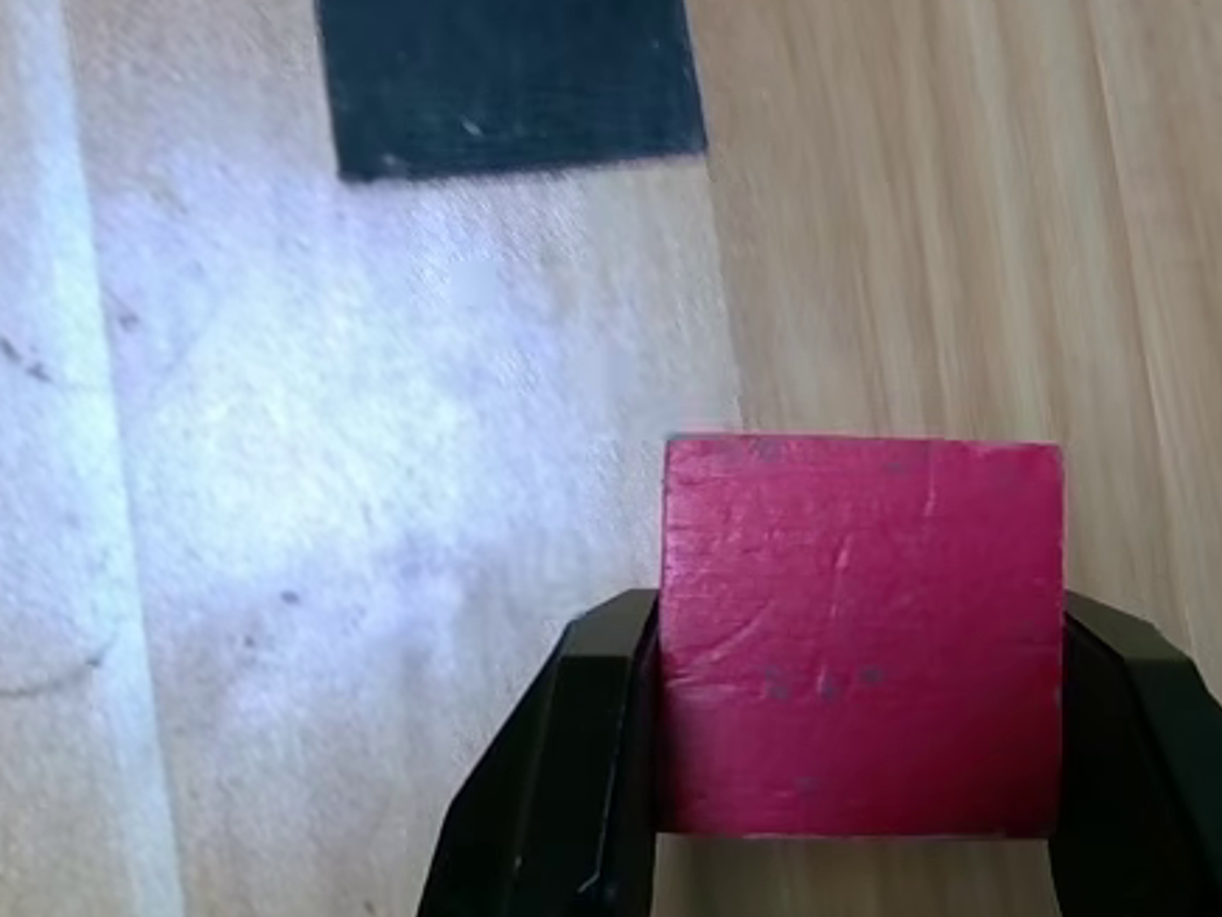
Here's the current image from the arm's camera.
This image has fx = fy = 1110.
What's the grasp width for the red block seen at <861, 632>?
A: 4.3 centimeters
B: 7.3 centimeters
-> A: 4.3 centimeters
